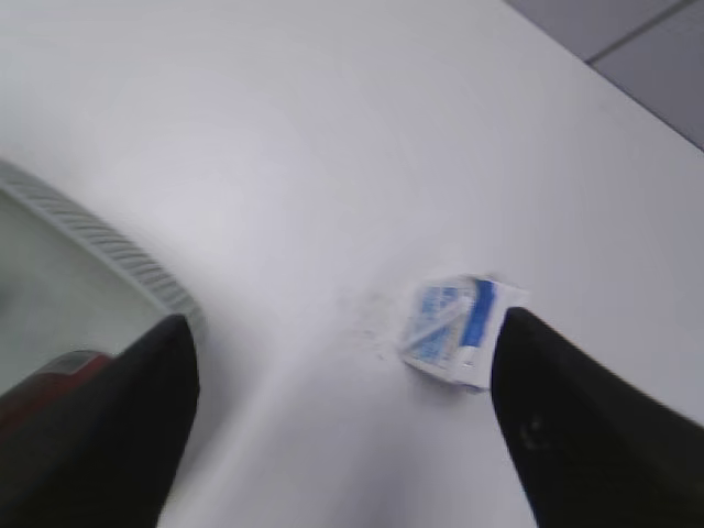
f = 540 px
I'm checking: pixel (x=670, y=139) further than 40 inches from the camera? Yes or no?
No.
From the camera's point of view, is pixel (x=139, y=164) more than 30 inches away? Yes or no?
No.
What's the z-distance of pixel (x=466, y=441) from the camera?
16.3 inches.
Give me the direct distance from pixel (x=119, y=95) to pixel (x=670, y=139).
17.5 inches.
